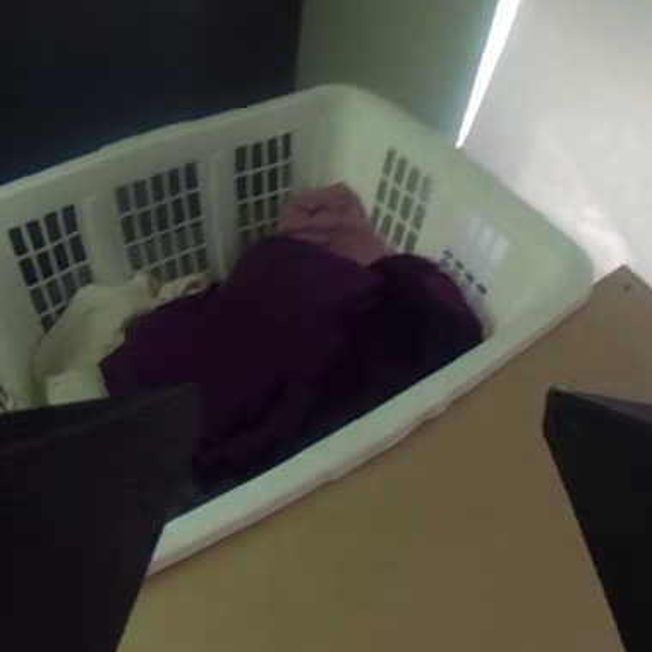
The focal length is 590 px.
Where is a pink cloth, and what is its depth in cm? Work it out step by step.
Position in the image: (332, 218)
Edge pixels: (287, 199), (380, 235)
Size in the image = sqrt((380 - 287)^2 + (235 - 199)^2) = 100 px
True size ≈ 12.6 cm
Distance from the camera = focal length * true size / size in the image = 590 * 12.6 / 100 = 74.3 cm
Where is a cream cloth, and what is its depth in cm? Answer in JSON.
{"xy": [90, 337], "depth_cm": 58.9}
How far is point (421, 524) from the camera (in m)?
0.350
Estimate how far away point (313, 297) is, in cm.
62.6
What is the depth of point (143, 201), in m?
0.618
